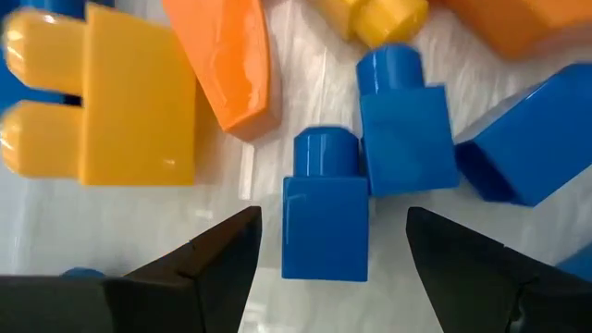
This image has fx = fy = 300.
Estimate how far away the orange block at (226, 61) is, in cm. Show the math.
Actual span ≈ 3.0 cm
Edges: (196, 75), (268, 44)
Span in the image = sqrt((268 - 196)^2 + (75 - 44)^2) = 78 px
Depth = focal length * actual span / span in the image = 300 * 3.0 / 78 = 11.5 cm
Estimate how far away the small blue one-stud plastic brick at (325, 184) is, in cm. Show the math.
Actual span ≈ 5.7 cm
Edges: (324, 279), (327, 126)
Span in the image = sqrt((327 - 324)^2 + (279 - 126)^2) = 153 px
Depth = focal length * actual span / span in the image = 300 * 5.7 / 153 = 11.2 cm
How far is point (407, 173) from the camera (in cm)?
10.9
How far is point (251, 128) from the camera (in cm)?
12.3
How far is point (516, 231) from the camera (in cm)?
13.4
